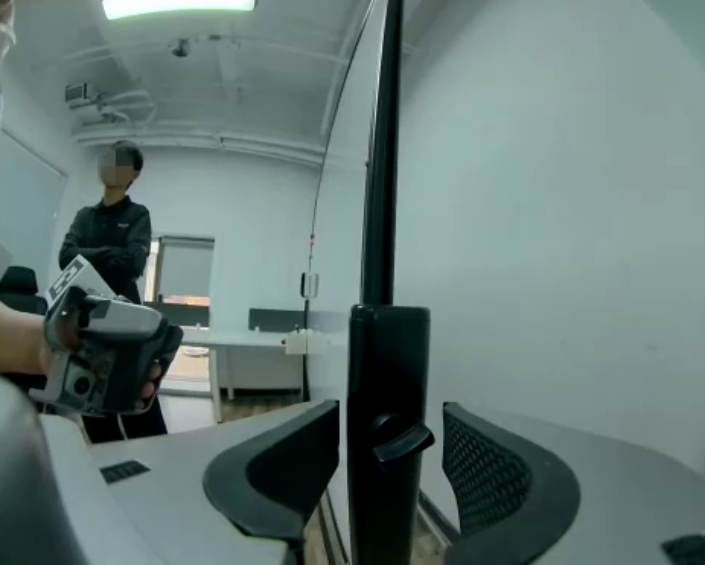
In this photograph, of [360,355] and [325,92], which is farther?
[325,92]

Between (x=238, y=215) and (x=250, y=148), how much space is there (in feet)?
2.620

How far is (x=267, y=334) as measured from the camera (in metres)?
2.392

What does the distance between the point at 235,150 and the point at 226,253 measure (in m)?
1.241

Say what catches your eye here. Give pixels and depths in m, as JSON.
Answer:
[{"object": "board", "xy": [387, 127], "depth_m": 0.132}]

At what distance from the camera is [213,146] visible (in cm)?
242.4

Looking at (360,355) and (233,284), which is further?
(233,284)

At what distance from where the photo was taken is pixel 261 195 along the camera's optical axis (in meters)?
2.724

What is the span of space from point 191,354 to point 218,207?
68.45 inches

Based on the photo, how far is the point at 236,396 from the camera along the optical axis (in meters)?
2.421

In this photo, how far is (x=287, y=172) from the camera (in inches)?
111.18

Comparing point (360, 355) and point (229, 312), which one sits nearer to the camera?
point (360, 355)

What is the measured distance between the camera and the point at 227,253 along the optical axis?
2.575 m

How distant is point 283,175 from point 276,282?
1341 mm

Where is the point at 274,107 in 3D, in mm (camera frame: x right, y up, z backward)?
(-1105, 2289, -2658)

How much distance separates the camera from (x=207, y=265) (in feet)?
8.263

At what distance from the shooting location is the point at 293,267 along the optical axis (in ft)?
9.057

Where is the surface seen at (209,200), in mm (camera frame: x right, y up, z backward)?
(-1724, 967, -2554)
